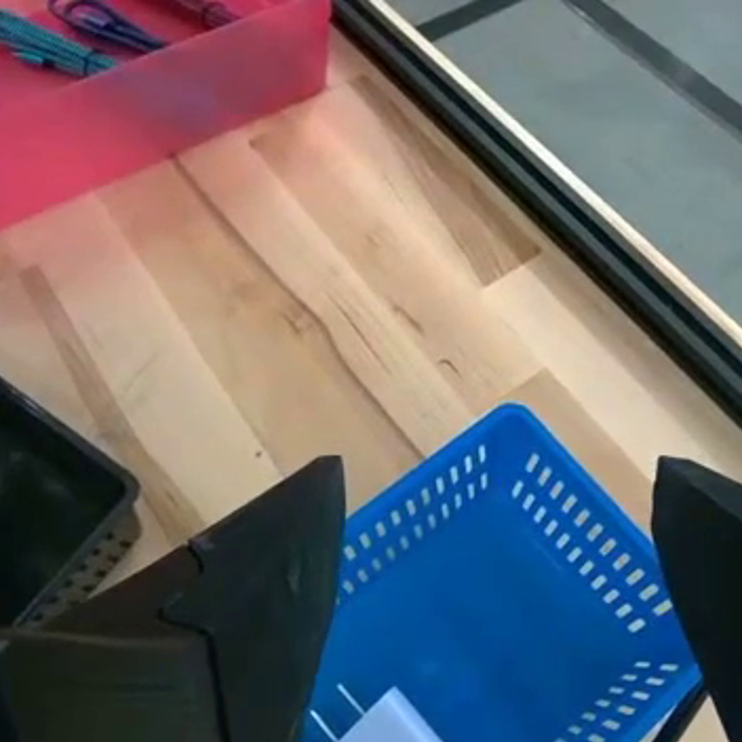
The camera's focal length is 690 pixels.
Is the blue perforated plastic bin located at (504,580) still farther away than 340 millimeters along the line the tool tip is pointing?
No
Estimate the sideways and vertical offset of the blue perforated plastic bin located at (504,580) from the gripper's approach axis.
Right 13 millimeters, down 125 millimeters
